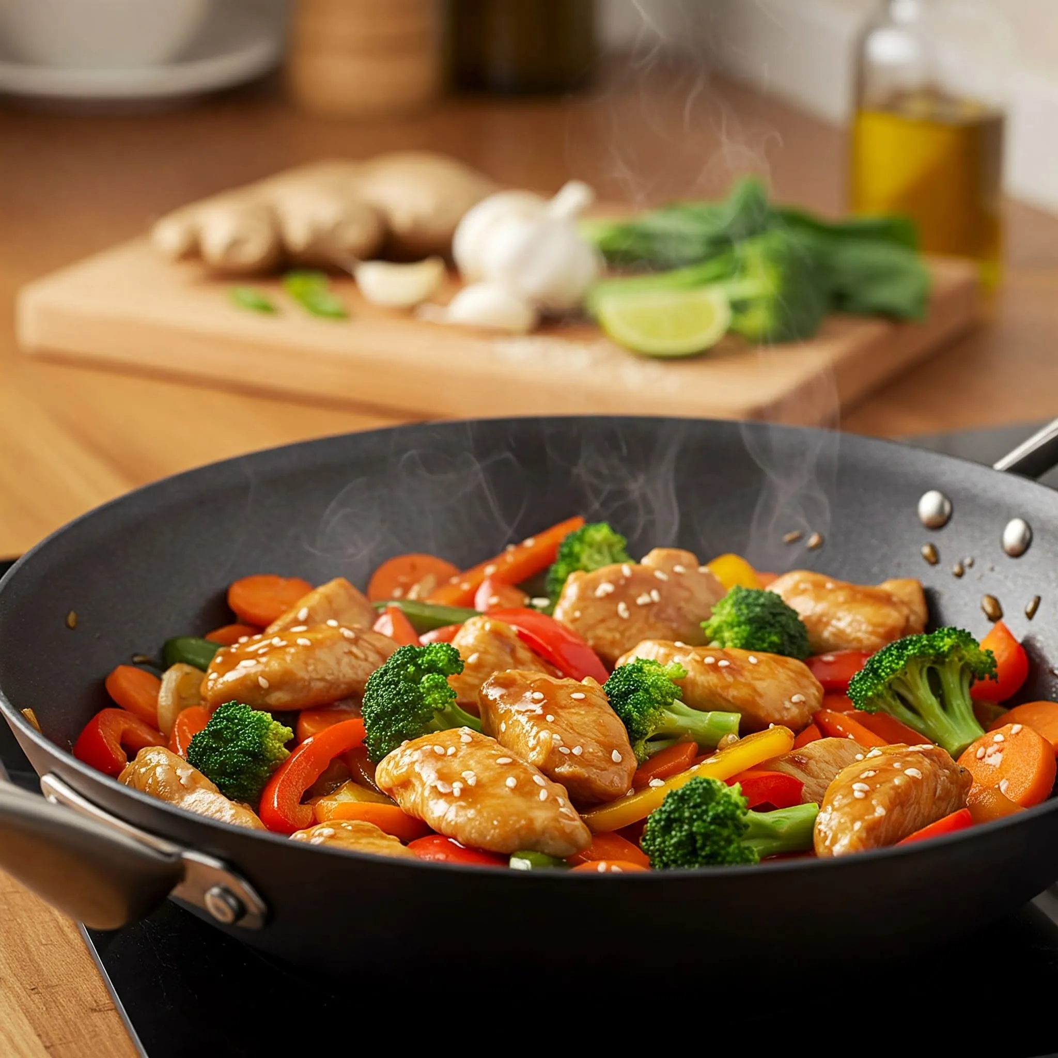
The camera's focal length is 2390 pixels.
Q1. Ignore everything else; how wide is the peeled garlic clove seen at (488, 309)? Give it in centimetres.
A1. 1.9 cm.

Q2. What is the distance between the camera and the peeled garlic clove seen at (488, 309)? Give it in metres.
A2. 0.991 m.

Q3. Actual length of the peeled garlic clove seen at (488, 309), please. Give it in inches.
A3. 1.8 in.

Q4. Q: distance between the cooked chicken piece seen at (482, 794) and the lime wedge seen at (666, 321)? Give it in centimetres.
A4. 42.7 cm.

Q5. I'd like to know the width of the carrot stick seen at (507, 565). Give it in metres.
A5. 0.011 m.

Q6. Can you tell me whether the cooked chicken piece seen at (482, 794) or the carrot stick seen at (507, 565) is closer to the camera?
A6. The cooked chicken piece.

